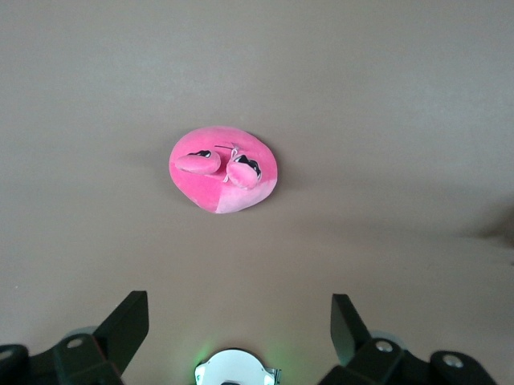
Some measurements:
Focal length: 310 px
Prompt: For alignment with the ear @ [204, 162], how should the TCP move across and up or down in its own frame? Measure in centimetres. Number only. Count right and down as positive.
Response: [-6.4, -8.5]

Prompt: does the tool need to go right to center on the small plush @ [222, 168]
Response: no

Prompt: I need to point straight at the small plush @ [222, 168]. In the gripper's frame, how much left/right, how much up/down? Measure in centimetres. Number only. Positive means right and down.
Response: [-4.5, -7.7]

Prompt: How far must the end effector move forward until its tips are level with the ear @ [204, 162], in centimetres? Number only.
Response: 26.3

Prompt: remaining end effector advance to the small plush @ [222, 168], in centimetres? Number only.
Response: 30.2

